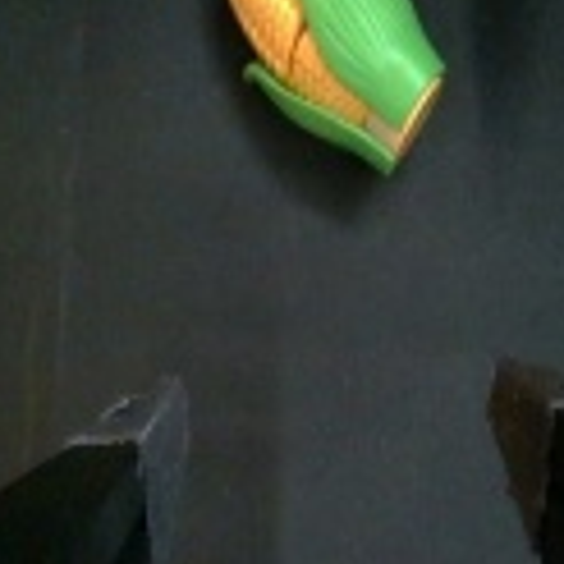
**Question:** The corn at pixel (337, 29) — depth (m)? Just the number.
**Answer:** 0.237

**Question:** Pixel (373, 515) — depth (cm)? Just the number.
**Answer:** 24.2

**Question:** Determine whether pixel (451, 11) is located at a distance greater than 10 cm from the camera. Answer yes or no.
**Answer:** Yes

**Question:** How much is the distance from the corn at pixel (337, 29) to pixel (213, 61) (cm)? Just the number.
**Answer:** 5.1

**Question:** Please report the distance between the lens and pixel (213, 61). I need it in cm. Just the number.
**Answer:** 26.4

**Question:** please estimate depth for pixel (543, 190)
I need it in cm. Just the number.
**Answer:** 26.9

